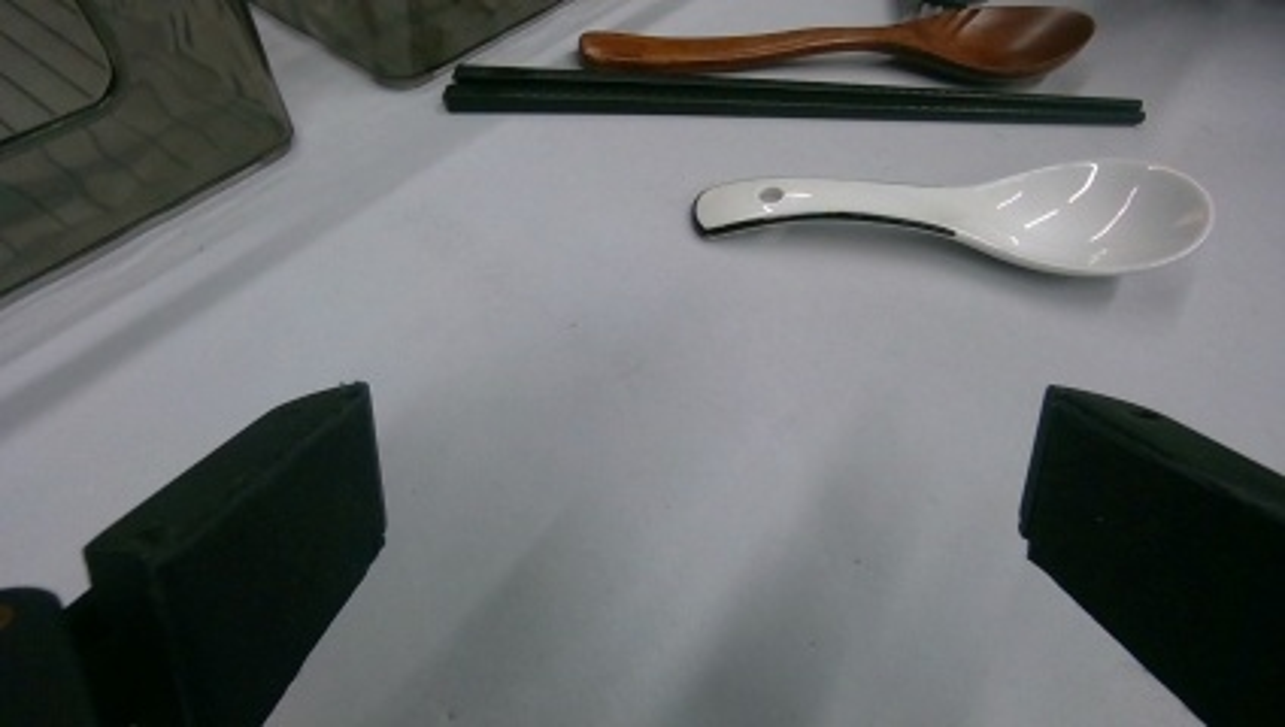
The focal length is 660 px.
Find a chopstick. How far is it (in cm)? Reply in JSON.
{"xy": [492, 89], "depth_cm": 20.0}
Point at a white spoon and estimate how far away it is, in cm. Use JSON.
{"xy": [1083, 219], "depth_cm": 18.2}
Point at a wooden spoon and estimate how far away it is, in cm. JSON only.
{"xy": [989, 43], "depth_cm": 22.6}
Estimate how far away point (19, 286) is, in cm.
14.5
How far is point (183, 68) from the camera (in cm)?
14.8
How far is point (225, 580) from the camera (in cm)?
5.7
